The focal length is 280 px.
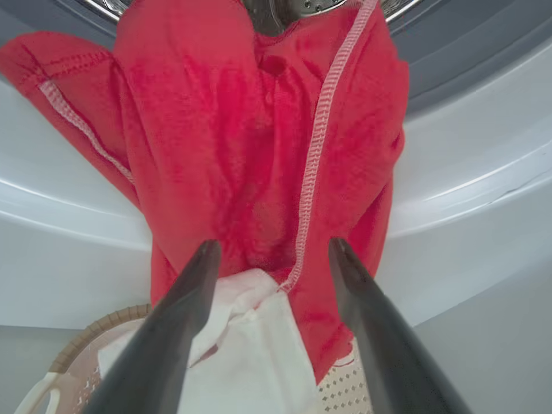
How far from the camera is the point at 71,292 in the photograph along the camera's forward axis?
0.25m

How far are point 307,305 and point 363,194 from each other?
66mm

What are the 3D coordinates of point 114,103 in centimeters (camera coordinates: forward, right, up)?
(12.3, -7.0, 4.5)

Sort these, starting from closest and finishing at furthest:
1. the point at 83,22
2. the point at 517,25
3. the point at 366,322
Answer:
the point at 366,322 → the point at 517,25 → the point at 83,22

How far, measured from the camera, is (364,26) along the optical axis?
0.13 m

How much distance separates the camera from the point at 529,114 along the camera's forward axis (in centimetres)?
15.0

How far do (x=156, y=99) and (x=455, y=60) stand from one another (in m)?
0.13

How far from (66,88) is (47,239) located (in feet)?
0.39

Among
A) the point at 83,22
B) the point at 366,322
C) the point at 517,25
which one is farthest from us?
the point at 83,22

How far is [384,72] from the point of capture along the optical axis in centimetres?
12.2

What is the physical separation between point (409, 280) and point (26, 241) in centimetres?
30.8

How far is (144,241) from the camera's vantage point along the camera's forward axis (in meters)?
0.20

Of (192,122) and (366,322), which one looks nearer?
(366,322)

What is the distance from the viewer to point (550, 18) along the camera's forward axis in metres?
0.11

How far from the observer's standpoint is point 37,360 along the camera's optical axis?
318 mm

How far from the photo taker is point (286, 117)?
12.9 cm

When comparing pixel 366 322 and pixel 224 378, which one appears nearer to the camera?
pixel 366 322

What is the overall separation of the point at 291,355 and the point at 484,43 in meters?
0.17

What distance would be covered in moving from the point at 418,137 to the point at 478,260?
0.14 m

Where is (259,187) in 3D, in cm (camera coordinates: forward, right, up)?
(14.2, -0.8, 0.9)

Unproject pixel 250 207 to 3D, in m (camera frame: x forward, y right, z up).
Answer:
(0.148, -0.013, -0.001)

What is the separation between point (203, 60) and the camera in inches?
4.84
